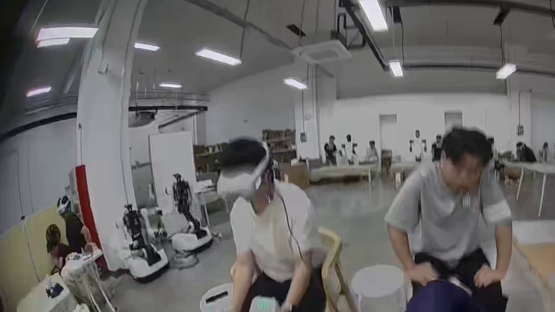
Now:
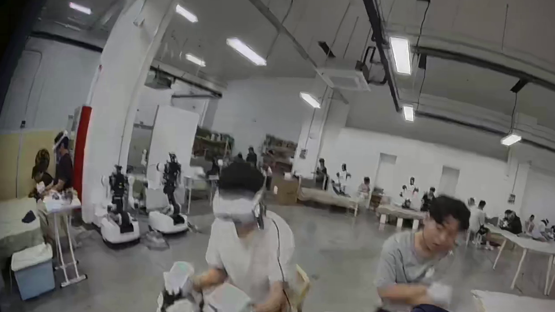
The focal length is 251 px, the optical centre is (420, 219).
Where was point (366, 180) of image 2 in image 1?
[371, 144]
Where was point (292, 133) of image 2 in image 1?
[287, 121]
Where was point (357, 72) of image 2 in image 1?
[334, 42]
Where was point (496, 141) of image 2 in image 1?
[492, 76]
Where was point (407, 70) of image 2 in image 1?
[383, 26]
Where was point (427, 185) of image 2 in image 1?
[433, 134]
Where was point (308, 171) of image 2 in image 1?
[312, 152]
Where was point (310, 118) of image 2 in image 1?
[300, 100]
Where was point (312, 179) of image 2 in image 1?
[319, 158]
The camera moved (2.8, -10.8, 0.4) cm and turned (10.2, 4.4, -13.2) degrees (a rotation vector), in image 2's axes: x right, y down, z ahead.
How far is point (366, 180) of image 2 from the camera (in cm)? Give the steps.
In image 1: (371, 144)
Lens distortion: small
Corrected for the turn = (371, 144) rotated by (-10.2, -4.4, 13.2) degrees = (366, 179)
Parallax in y = 179 - 180 = -1 px, too small to triangulate
Depth by eye ~ 791.7 cm
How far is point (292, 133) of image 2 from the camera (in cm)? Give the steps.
In image 1: (287, 121)
Lens distortion: too large to triangulate
Depth by eye ~ 759.8 cm
